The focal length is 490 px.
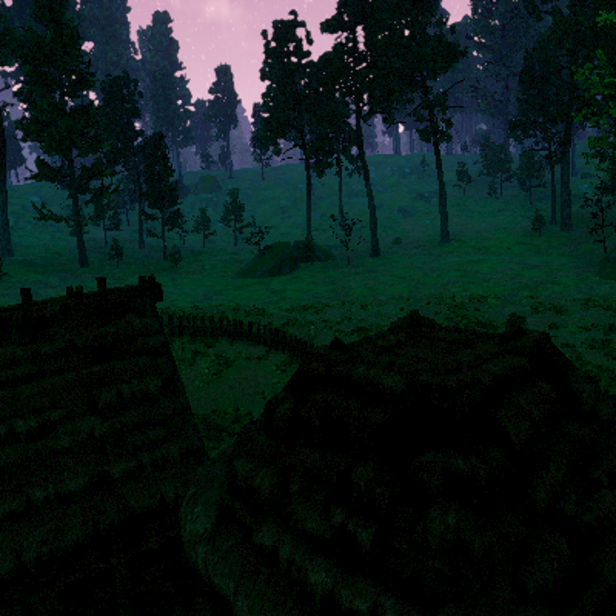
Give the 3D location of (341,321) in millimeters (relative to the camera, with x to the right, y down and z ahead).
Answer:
(2362, 762, 34143)

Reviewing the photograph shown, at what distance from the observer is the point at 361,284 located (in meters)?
45.1

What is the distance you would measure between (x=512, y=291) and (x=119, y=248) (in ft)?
153

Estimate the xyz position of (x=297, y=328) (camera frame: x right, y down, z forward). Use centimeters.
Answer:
(-52, 113, 3060)

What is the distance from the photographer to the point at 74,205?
60.6 metres

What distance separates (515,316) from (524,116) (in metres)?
55.4

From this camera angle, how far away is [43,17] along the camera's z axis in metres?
54.7

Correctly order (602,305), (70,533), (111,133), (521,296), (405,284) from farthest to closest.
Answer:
(111,133), (405,284), (521,296), (602,305), (70,533)

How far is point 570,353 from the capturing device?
24468 millimetres

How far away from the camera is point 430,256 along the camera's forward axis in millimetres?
56296

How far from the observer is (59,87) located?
57090mm

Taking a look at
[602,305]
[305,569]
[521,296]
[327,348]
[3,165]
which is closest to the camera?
[305,569]

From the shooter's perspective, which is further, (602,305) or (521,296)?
(521,296)

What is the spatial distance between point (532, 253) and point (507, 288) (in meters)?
19.6

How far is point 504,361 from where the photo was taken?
7845mm

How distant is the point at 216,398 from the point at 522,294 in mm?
23707

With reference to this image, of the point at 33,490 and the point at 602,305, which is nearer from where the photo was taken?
the point at 33,490

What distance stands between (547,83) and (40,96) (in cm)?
6115

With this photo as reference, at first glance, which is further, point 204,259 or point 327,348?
point 204,259

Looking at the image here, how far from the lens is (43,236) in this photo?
79.7 m

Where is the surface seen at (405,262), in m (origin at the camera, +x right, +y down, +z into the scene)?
(10.78, -5.08, 53.04)

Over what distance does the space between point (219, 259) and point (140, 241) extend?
47.7 ft

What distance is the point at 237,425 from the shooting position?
23911 millimetres
